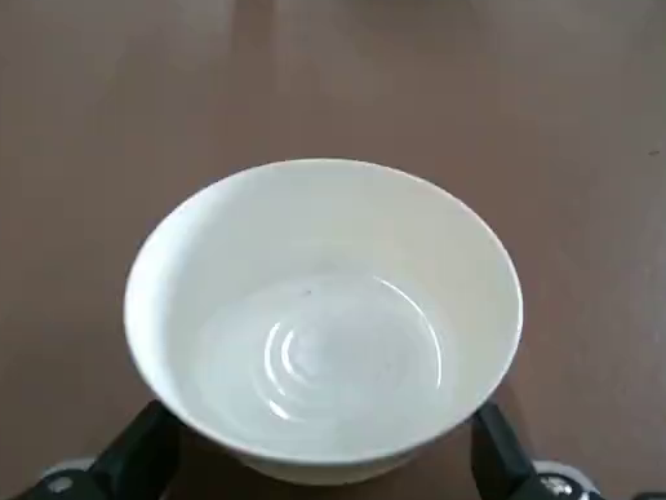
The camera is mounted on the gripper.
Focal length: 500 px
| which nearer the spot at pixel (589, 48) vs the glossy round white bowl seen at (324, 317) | The glossy round white bowl seen at (324, 317) |
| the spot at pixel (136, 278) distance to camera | 6.0in |
